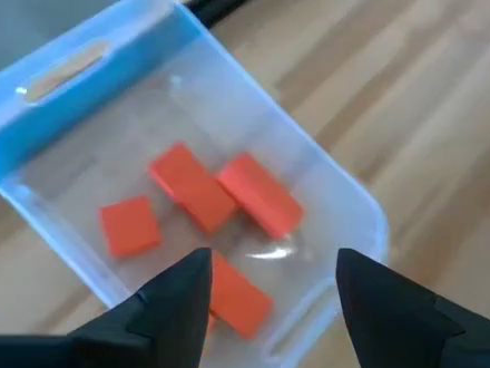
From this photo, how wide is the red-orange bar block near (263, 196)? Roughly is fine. 29mm
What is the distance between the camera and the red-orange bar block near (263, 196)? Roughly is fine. 243mm
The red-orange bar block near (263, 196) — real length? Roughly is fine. 62mm
